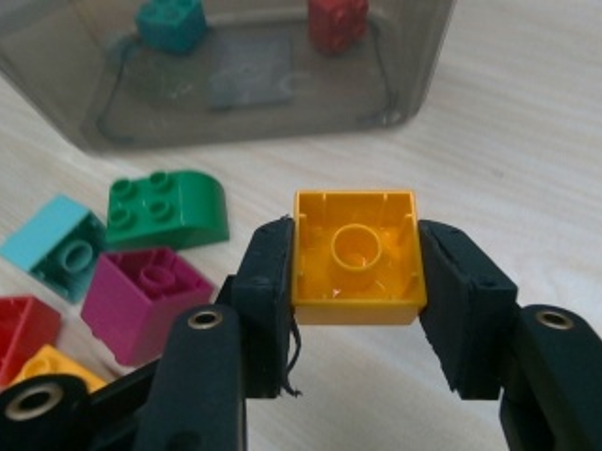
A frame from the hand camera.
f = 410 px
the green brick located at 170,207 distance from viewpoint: 175 mm.
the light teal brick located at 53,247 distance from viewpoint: 159 mm.
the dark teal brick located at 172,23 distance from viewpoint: 158 mm.
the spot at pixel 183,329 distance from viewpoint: 67 mm.
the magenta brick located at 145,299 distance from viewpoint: 142 mm.
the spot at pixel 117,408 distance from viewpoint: 63 mm.
